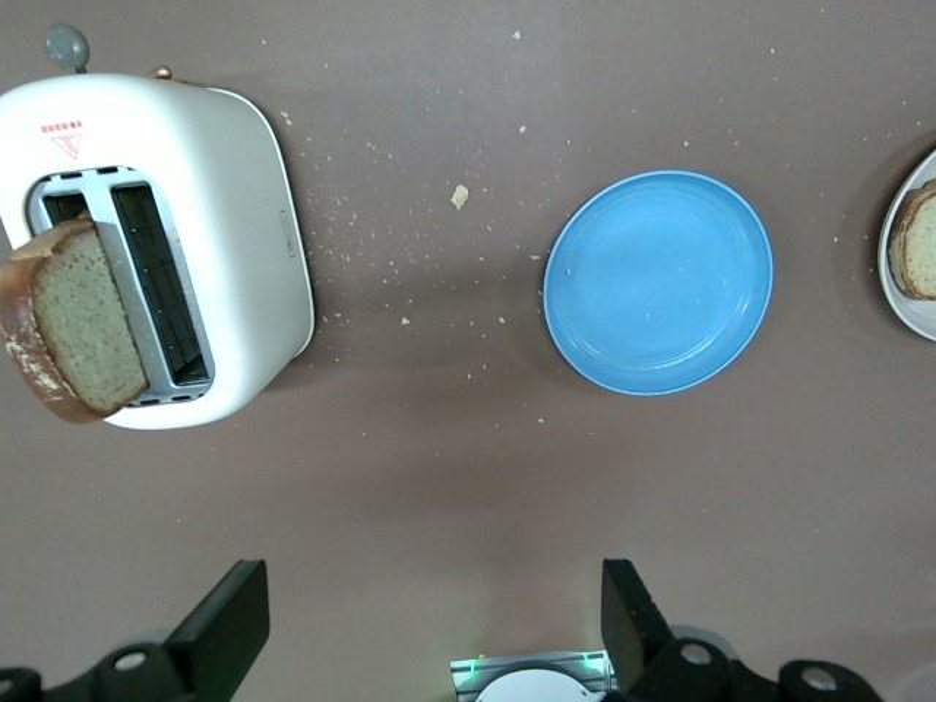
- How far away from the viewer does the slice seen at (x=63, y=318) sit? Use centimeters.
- About 30.3 centimetres.
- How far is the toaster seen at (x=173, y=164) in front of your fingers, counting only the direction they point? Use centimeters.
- About 17.6 centimetres.
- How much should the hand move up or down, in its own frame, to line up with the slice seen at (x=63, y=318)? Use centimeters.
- Up by 7.1 centimetres.
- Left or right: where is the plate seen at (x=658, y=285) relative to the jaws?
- Right.
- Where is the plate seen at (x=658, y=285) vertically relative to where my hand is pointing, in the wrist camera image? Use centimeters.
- Up by 9.6 centimetres.
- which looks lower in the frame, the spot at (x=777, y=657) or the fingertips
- The spot at (x=777, y=657).
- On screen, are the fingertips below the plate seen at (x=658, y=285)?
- Yes.
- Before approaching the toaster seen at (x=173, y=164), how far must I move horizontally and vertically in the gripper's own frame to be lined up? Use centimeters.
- Left by 16.4 centimetres; up by 15.9 centimetres.
